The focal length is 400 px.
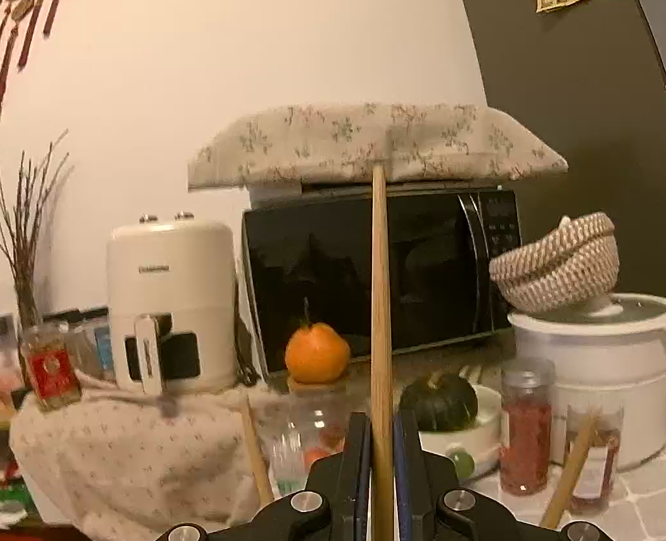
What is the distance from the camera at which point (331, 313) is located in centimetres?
57.0

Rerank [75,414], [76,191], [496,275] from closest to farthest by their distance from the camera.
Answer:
[496,275], [75,414], [76,191]

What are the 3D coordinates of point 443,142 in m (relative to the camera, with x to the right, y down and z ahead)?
(0.166, -0.204, 0.586)

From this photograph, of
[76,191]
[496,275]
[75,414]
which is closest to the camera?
[496,275]

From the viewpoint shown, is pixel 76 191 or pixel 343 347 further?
pixel 76 191

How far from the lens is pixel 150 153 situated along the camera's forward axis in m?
0.834

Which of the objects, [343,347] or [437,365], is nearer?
[343,347]

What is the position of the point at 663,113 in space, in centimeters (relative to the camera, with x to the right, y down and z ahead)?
(50.5, -27.7, 43.5)

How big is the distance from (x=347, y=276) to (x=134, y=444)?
41.8 cm

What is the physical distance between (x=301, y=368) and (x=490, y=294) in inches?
13.08

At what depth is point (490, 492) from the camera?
0.362m

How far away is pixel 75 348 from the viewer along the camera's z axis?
0.619 meters

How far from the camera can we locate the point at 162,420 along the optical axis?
542mm

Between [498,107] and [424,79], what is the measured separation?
20.3 cm

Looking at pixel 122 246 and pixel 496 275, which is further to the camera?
pixel 122 246

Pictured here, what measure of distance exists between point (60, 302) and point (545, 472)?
1005 mm

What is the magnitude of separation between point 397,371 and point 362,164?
318mm

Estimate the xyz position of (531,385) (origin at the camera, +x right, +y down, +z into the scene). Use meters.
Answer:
(0.192, 0.109, 0.341)

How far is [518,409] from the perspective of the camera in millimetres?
346

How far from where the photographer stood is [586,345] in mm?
332

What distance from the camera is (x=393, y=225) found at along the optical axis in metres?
0.584

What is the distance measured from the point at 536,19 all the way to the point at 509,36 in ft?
0.367

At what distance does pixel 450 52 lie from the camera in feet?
3.125
